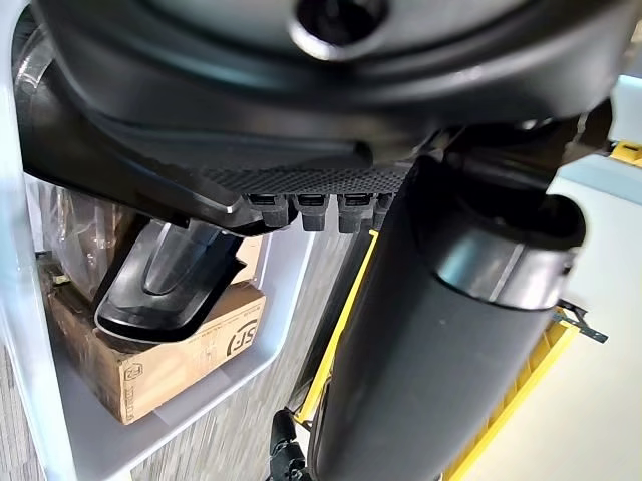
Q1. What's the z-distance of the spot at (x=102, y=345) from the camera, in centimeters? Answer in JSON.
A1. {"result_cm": 37.5}

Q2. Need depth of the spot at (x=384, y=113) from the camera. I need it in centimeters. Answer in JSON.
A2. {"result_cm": 4.5}

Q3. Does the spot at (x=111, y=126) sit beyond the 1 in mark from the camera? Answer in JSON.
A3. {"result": true}

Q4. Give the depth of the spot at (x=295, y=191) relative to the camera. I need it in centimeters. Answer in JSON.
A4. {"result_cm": 11.0}

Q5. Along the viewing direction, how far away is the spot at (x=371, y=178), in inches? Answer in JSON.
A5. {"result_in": 3.8}

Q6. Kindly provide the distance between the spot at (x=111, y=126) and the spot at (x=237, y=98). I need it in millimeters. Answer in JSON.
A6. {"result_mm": 25}

